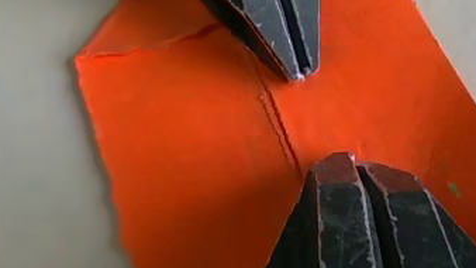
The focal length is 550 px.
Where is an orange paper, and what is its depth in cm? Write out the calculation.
Position in the image: (210, 144)
Endpoints: (116, 203), (425, 28)
Size in the image = sqrt((425 - 116)^2 + (203 - 28)^2) = 355 px
True size ≈ 7.4 cm
Distance = focal length * true size / size in the image = 550 * 7.4 / 355 = 11.5 cm
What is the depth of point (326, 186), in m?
0.081
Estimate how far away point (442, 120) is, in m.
0.112
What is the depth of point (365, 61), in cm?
11.8
